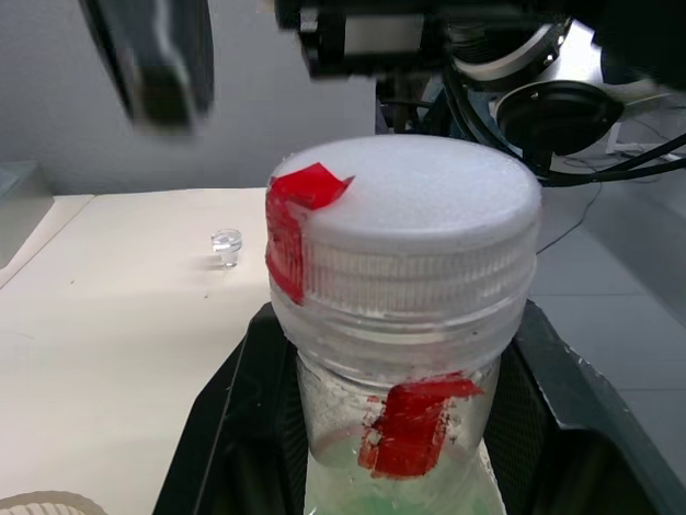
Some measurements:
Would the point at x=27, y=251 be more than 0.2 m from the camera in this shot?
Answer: yes
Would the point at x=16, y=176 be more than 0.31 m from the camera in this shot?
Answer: yes
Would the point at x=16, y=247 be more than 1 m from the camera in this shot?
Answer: no
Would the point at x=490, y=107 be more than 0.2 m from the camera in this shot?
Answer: yes
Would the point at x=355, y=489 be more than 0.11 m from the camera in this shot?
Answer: no
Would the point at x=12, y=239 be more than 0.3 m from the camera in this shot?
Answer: yes
